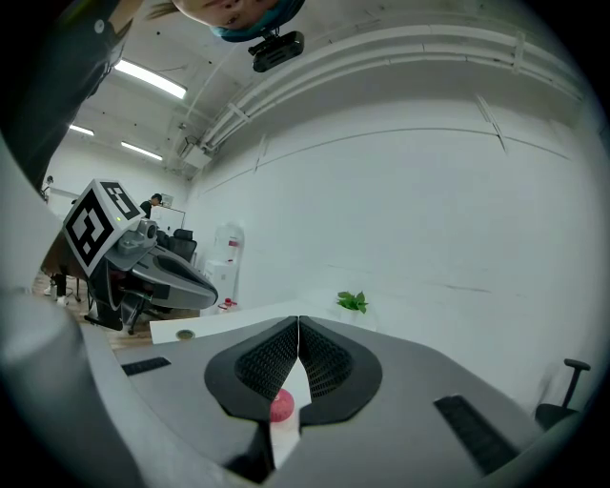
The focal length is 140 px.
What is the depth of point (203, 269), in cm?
214.8
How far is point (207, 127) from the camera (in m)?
1.938
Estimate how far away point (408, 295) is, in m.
0.680
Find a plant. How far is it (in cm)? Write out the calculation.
Position in the image: (350, 302)
Edge pixels: (337, 302), (365, 302)
Apparent size = 365 - 337 = 28 px
True size ≈ 15.6 cm
Depth = focal length · true size / apparent size = 140 · 15.6 / 28 = 78.0 cm
